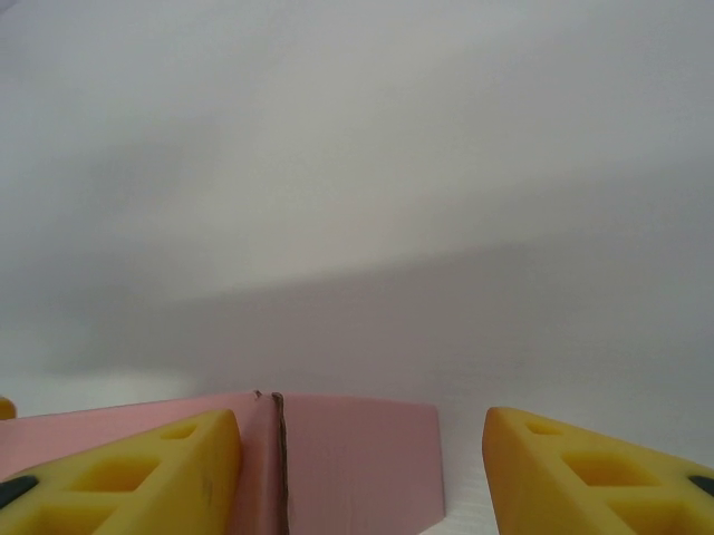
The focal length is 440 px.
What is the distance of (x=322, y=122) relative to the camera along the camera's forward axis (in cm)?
25.3

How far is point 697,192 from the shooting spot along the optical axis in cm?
15.4

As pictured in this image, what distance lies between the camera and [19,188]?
425 millimetres

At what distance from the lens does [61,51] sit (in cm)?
46.9

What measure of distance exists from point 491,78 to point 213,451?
200 mm

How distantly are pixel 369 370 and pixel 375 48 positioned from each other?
0.592ft

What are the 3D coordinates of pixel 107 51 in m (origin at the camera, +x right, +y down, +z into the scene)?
(-0.243, -0.208, 0.417)

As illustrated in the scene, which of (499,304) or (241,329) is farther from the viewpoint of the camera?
(241,329)

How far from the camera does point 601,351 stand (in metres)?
0.155

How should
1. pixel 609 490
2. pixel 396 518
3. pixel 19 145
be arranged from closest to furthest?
1. pixel 609 490
2. pixel 396 518
3. pixel 19 145

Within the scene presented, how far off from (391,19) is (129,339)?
10.03 inches

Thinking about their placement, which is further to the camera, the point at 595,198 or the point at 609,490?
the point at 595,198

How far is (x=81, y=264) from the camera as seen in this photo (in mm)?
334

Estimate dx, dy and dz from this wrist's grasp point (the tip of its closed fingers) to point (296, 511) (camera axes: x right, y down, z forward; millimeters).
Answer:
(-15, 17, 0)

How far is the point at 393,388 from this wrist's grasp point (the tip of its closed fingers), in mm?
96

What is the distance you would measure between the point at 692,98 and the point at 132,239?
0.328 meters

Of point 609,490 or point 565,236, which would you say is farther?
point 565,236

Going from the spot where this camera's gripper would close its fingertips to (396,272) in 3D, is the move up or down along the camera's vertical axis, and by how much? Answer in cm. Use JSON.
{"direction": "up", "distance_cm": 3.3}

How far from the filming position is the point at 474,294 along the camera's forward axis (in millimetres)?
183

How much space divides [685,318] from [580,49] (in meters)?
0.122

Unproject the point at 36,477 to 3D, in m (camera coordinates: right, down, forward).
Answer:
(-0.049, 0.032, 0.065)

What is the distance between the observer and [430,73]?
22.6 centimetres

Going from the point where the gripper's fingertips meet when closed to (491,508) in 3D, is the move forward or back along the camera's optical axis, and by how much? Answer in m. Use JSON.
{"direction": "forward", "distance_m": 0.063}

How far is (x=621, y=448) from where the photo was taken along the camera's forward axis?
7.2 centimetres

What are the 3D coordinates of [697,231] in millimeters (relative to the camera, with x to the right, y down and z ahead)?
(118, -12, 151)

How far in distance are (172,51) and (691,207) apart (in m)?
0.376

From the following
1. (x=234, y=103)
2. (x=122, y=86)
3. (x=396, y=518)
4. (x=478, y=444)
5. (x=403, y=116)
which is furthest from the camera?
(x=122, y=86)
